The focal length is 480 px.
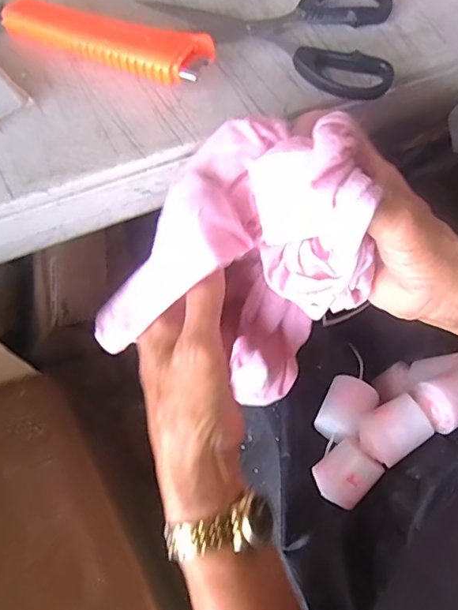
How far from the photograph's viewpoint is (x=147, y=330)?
0.880 ft

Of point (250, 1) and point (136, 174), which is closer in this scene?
point (136, 174)

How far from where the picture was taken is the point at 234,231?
0.257 metres

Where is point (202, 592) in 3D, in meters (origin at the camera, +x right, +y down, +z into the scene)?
(-0.013, 0.146, 0.243)

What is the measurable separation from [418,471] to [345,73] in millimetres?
272

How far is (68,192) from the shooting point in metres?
0.285

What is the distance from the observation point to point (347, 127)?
0.808 feet

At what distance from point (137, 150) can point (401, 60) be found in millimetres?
185

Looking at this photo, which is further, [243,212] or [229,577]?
[243,212]

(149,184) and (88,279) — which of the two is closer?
(149,184)

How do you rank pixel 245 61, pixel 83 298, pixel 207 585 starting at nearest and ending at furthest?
pixel 207 585
pixel 245 61
pixel 83 298

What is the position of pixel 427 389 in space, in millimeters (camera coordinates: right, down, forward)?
(139, 59, 335)

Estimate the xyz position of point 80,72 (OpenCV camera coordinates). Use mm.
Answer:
(-93, -146, 309)

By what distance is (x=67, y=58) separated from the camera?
31.2 cm

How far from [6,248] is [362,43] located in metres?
0.267

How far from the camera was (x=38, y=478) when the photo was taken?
0.427 metres

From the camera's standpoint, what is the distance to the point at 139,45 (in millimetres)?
291

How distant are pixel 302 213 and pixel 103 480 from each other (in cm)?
33.5

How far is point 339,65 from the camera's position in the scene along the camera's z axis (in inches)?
12.23

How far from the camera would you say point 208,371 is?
0.795 ft

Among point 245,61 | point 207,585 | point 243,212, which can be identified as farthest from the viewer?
point 245,61

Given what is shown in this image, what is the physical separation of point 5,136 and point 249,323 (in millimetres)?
186

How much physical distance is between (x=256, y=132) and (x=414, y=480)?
250 mm
